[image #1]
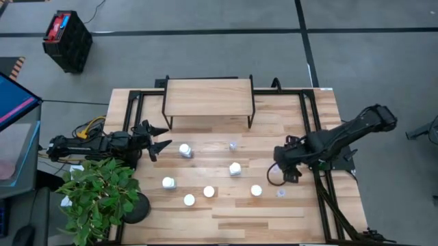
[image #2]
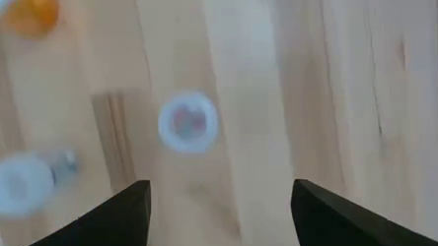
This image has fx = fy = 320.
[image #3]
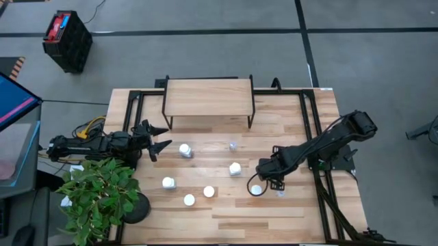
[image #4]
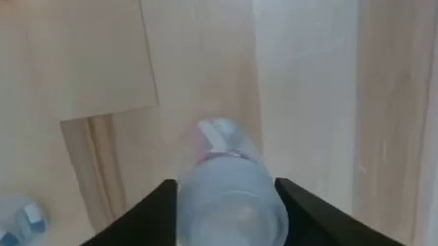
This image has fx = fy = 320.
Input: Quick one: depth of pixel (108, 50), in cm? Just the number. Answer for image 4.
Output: 13
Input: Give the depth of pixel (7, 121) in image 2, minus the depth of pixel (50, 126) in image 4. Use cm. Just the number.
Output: 8
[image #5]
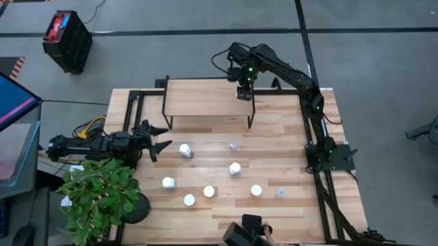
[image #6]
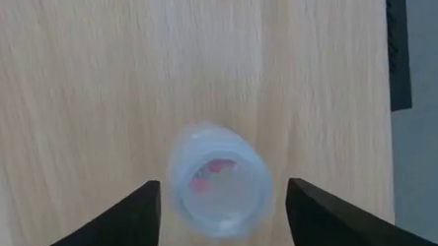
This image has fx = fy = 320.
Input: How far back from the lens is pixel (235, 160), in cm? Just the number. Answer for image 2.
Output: 23
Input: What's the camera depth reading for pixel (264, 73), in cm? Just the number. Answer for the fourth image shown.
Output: 15
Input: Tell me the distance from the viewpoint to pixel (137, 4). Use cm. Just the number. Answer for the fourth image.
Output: 13
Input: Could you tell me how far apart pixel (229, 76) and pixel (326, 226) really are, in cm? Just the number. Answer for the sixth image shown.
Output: 9
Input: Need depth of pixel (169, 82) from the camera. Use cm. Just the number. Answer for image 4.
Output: 14
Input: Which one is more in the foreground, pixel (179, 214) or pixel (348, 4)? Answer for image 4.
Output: pixel (179, 214)
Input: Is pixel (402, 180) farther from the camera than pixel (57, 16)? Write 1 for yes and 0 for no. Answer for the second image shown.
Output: 1
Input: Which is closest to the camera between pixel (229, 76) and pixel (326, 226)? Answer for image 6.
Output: pixel (326, 226)
